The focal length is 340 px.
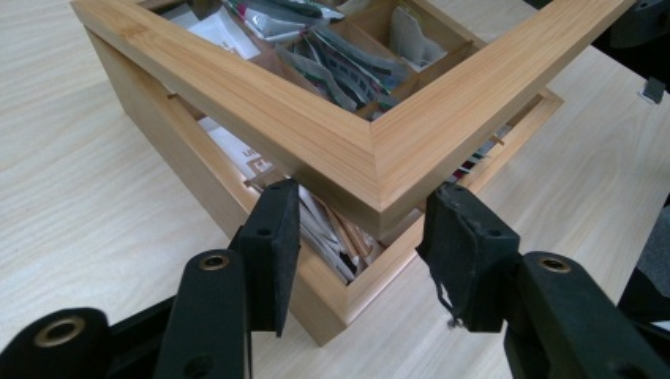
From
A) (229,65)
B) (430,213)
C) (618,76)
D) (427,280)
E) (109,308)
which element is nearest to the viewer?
(430,213)

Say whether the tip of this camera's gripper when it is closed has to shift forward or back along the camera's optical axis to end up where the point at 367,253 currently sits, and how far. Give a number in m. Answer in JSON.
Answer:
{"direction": "forward", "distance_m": 0.072}

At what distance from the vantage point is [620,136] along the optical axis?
355 millimetres

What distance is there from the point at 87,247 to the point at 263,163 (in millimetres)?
122

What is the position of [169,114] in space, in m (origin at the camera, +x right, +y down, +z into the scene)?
(-0.086, -0.039, 0.178)

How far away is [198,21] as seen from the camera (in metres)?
0.23

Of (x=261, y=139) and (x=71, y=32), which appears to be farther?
(x=71, y=32)

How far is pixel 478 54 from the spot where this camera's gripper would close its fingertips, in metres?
0.08

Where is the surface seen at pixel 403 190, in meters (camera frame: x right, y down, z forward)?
(0.017, 0.000, 0.083)

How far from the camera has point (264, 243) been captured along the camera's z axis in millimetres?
73

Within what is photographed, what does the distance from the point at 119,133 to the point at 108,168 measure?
0.03 m

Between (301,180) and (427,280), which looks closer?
(301,180)

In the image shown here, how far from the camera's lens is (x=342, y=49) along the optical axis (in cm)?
22.2

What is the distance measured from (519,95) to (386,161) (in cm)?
5.9

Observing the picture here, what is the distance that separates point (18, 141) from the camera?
23.6 centimetres

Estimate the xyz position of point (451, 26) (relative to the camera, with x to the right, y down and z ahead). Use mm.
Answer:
(92, -127, 266)

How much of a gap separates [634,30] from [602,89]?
25.4 centimetres

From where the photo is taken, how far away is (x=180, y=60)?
0.443 ft

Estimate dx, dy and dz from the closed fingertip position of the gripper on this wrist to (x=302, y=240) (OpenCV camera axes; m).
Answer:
(-0.025, 0.017, 0.042)

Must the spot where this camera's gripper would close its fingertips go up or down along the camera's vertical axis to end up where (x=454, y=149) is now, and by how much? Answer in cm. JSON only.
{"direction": "up", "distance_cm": 1.7}

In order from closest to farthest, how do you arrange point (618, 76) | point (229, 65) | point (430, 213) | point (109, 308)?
point (430, 213) → point (229, 65) → point (109, 308) → point (618, 76)

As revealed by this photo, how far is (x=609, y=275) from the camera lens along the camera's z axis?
10.42 inches

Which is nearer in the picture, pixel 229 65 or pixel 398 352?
pixel 229 65

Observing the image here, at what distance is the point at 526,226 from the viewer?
0.901 feet

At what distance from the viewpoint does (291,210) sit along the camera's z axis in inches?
3.64

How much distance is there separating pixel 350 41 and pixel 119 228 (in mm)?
202

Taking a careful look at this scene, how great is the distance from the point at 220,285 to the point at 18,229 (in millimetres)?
223
